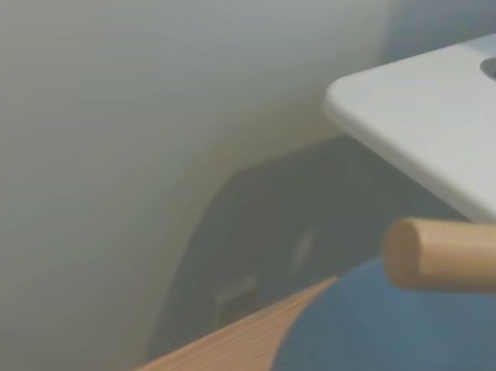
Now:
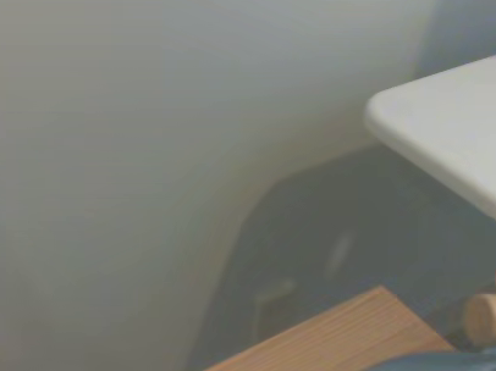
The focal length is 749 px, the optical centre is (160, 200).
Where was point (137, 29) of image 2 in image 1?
[82, 3]
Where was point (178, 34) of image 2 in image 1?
[127, 10]
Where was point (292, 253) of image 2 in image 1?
[252, 248]
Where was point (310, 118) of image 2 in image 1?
[270, 106]
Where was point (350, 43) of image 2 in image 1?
[309, 27]
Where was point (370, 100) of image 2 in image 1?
[330, 87]
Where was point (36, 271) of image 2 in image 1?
out of view
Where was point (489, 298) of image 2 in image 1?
[416, 223]
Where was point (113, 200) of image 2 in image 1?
[59, 188]
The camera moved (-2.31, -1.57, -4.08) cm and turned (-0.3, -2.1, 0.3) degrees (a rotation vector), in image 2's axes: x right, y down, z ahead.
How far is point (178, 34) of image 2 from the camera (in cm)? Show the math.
Same point in image 1: (127, 10)
Lens distortion: small
With the camera's turn undone = (127, 10) rotated by (0.3, 2.1, -0.3) degrees = (153, 6)
Parallax in y = 6 - 34 = -28 px
Pixels from centre = 6 - 200 = -194 px
Depth = (focal length * move down - pixels from centre * move ahead) / parallax = (749 * (-1.57) - (-194) * (-4.08)) / (-28) = (-1175.93 - 791.52) / (-28) = -1967.45 / (-28) = 70.3 cm
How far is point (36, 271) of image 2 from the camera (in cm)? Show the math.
Same point in image 1: out of view, so can't triangulate
Depth ≈ 79.5 cm
